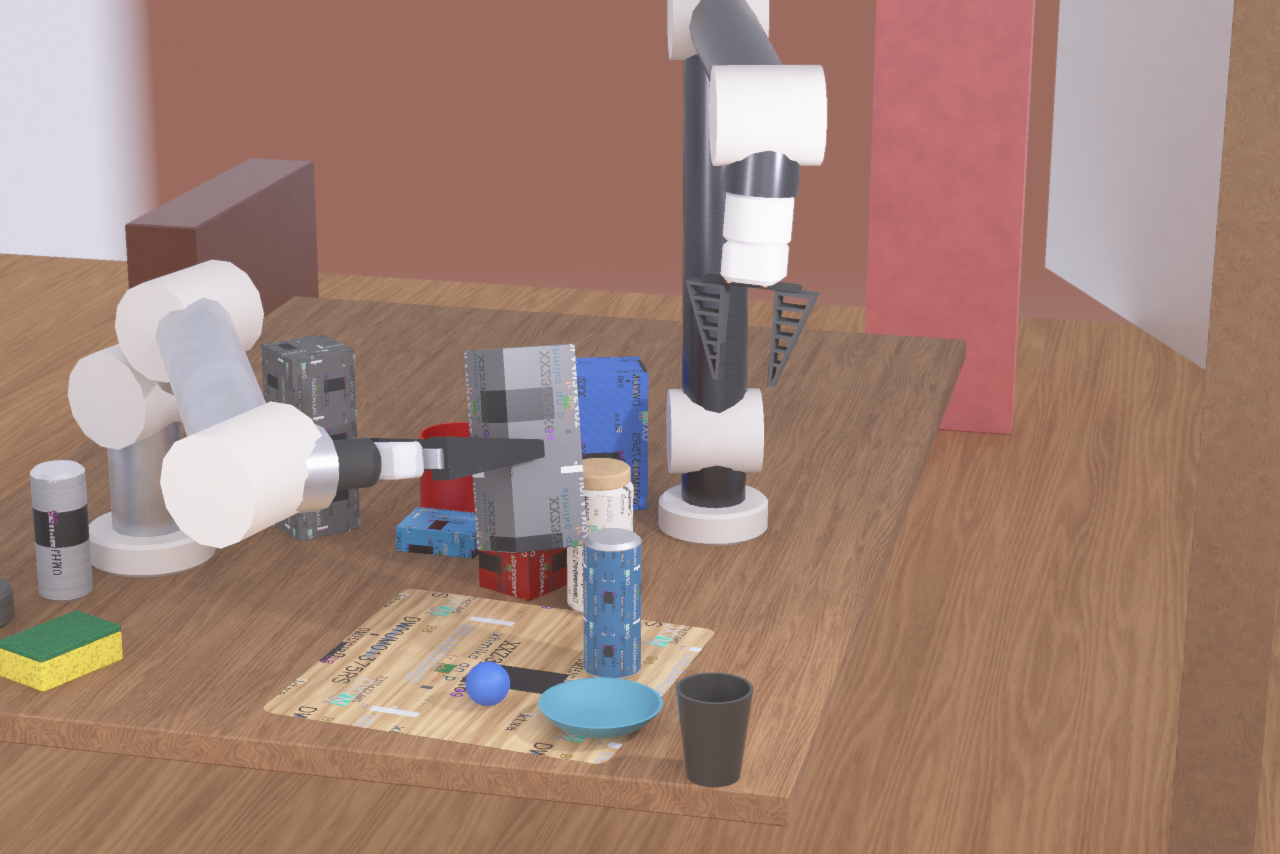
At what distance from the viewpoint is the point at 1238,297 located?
328.5 cm

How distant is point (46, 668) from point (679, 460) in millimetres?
706

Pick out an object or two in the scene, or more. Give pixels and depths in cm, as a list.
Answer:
- box (528, 411): 228.4 cm
- sponge (60, 650): 224.9 cm

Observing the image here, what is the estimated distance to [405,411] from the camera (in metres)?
3.06

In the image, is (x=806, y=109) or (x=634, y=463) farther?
(x=634, y=463)

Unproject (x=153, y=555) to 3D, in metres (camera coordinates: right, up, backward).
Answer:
(-0.495, -0.131, -2.510)

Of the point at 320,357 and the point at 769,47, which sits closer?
the point at 769,47

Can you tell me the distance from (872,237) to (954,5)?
0.56 metres

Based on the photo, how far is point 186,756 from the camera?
2.17 meters

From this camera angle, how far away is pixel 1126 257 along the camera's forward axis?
6.70 m

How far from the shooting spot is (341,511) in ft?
8.66

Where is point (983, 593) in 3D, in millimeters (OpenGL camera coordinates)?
(667, -323, -4793)

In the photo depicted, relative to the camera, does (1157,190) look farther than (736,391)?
Yes

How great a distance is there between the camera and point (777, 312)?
2.25 meters

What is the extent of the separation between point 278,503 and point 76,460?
844 mm

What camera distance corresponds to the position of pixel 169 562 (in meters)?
2.52

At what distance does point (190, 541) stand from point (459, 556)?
27.7cm

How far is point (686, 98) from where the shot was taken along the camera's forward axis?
99.87 inches
